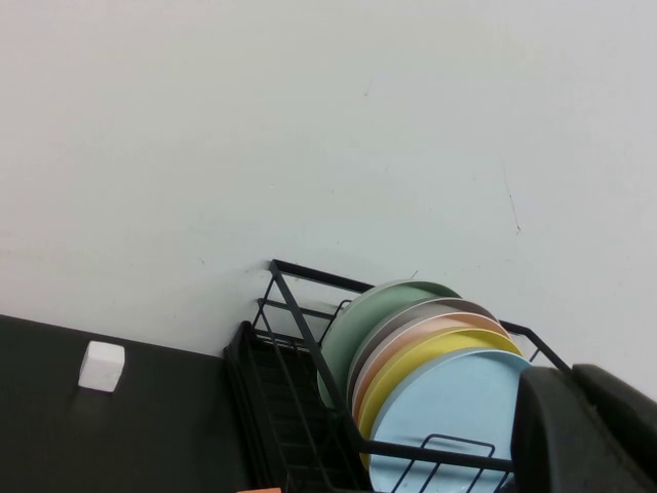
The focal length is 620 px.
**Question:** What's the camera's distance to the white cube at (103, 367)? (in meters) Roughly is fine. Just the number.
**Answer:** 0.60

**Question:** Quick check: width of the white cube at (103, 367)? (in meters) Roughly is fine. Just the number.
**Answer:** 0.04

